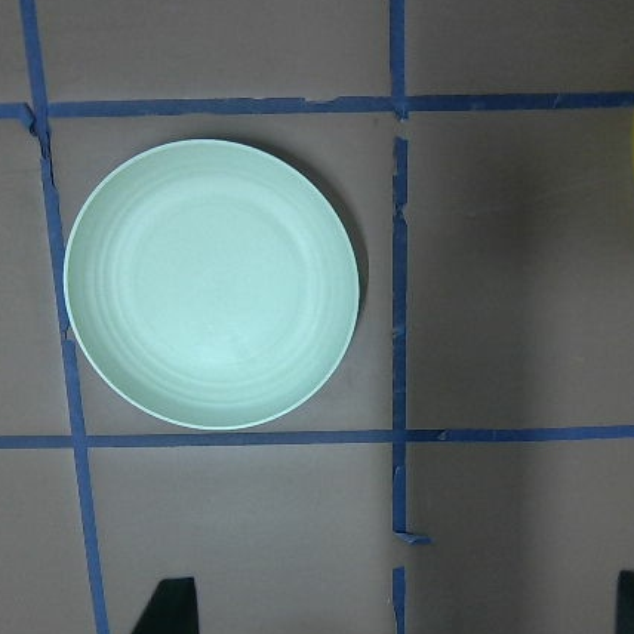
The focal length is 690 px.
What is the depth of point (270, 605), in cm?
56.1
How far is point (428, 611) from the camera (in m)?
0.562
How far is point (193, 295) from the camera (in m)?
0.490
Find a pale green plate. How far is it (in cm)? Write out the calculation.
Position in the image: (214, 285)
Edges: (65, 285), (359, 285)
Size in pixels = 359 - 65 = 294 px
Actual size ≈ 20.0 cm
Distance = focal length * actual size / size in pixels = 690 * 20.0 / 294 = 46.9 cm
